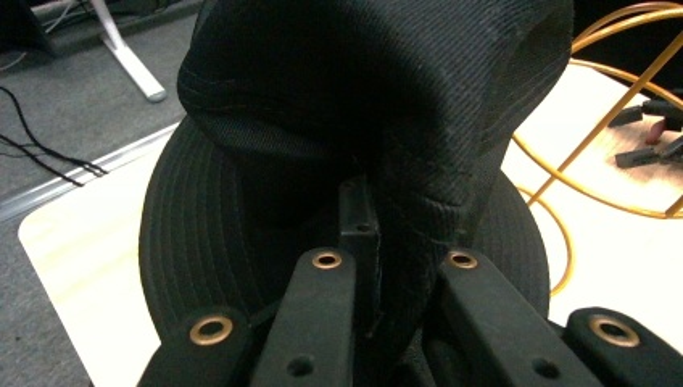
Q: Please verify whether the lens is less than 40 cm from the spot at (34, 197). Reply YES or NO.
A: NO
Q: What's the camera's distance to the spot at (556, 281)? Reply in plain English.
A: Seen from the camera, the spot at (556, 281) lies at a depth of 36.9 cm.
Q: Tell me whether the spot at (39, 78) is closer to the camera than the spot at (132, 341). Reply YES or NO.
A: NO
